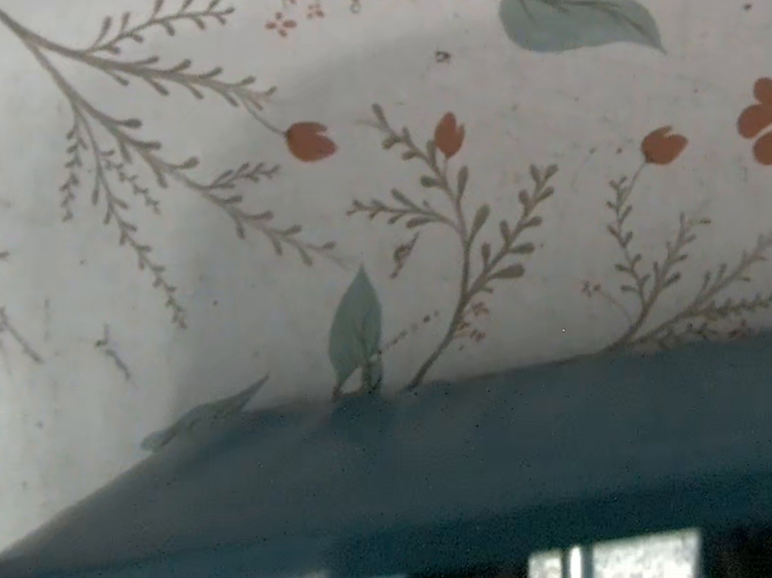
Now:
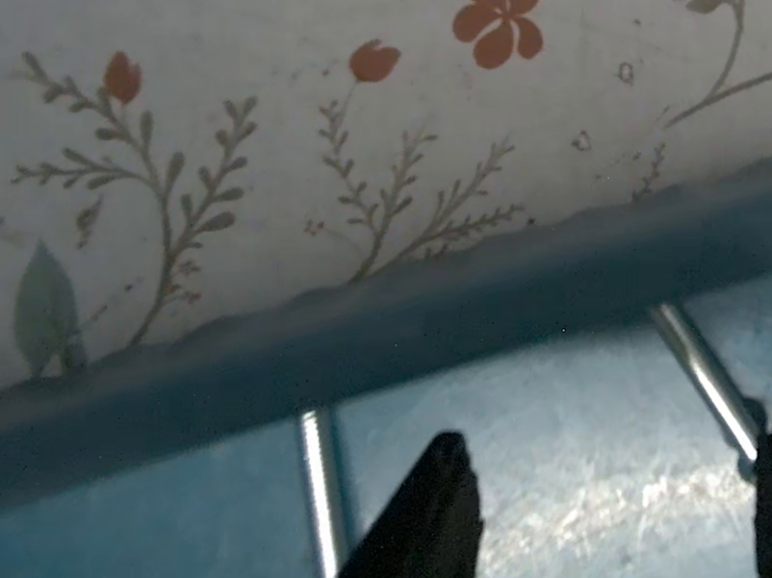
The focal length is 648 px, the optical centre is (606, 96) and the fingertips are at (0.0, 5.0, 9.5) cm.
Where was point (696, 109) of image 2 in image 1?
out of view
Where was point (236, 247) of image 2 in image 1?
[521, 297]
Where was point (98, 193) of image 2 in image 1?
[414, 232]
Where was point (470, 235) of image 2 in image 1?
[729, 317]
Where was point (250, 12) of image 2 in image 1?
[562, 90]
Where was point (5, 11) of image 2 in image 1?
[364, 67]
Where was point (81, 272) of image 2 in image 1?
[390, 299]
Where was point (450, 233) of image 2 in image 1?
[710, 312]
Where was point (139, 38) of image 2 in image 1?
[467, 102]
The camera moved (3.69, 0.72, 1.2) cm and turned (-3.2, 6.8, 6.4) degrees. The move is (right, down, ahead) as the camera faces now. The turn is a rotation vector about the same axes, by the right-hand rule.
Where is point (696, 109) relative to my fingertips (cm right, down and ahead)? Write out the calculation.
Match in image 1: out of view, so can't triangulate
Depth ≈ 11.8 cm
Right of the camera = (x - centre x) * depth / focal length = (696 - 606) * 11.8 / 648 = 1.6 cm
Down from the camera = (y - centre y) * depth / focal length = (109 - 96) * 11.8 / 648 = 0.2 cm
From the fingertips = (right, down, depth) - fingertips = (1.6, 0.2, 11.8) - (0.0, 5.0, 9.5) = (1.6, -4.8, 2.3) cm
If I closed now, would that point be between the fingertips? no
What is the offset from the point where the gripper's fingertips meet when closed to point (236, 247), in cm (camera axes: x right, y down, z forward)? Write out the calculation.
Match in image 1: (521, 297)
Lens distortion: small
Corrected for the turn = (521, 297) rotated by (3.2, -6.8, -6.4) degrees = (465, 274)
Shift in x = 465 - 236 = 229 px
Pixels from centre = 465 - 606 = -141 px
Depth = (focal length * move right - pixels from centre * move ahead) / shift = (648 * 3.69 - (-141) * 1.2) / 229 = (2391.12 - (-169.2)) / 229 = 2560.32 / 229 = 11.2 cm
Right of the camera ≈ -6.4 cm
Down from the camera ≈ 2.4 cm
From the fingertips = (right, down, depth) - fingertips = (-6.4, 2.4, 11.2) - (0.0, 5.0, 9.5) = (-6.4, -2.6, 1.7) cm
If I closed now, would that point be between the fingertips? no
